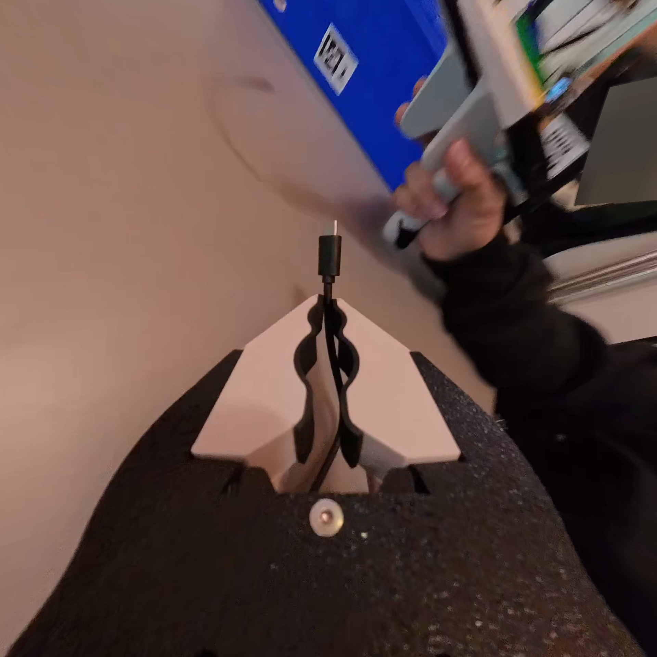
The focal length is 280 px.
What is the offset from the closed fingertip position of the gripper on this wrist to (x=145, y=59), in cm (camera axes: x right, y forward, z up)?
(-12.0, 2.9, 16.3)

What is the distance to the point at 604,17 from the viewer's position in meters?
2.98

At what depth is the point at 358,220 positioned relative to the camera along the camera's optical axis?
0.27m

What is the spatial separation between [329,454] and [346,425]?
125 mm

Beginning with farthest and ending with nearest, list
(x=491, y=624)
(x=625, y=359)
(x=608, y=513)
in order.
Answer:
(x=625, y=359), (x=608, y=513), (x=491, y=624)

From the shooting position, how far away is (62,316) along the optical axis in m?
0.12

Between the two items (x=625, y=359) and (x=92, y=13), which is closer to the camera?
(x=92, y=13)

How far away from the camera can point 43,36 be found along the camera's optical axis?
149 mm

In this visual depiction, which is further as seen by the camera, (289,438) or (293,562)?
(289,438)

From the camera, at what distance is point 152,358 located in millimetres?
138

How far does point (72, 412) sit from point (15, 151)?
0.12m

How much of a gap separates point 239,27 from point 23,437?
1.116ft

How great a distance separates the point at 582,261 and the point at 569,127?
4.20 meters

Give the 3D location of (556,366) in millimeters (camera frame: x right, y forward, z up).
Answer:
(260, 314, -44)

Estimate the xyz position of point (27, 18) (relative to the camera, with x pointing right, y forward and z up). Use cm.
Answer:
(-16.0, 14.7, 16.5)

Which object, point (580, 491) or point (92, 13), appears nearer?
point (92, 13)

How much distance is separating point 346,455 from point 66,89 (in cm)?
23.2

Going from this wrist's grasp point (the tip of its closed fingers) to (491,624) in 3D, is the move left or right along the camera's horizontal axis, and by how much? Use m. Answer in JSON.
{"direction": "right", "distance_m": 0.023}

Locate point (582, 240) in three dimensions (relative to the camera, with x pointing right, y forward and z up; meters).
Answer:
(0.864, 0.938, 0.299)

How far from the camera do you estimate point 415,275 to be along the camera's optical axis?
0.30m

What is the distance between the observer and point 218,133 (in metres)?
0.20

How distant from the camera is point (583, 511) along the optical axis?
269 mm

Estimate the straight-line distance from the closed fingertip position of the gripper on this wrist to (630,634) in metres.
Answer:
0.34

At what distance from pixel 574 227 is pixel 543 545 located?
3.971 ft

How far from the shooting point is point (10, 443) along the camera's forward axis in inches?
4.08

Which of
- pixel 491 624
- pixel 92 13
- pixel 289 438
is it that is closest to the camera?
pixel 491 624

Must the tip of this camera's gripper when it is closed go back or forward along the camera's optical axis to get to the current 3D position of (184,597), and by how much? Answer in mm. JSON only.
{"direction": "back", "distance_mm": 112}
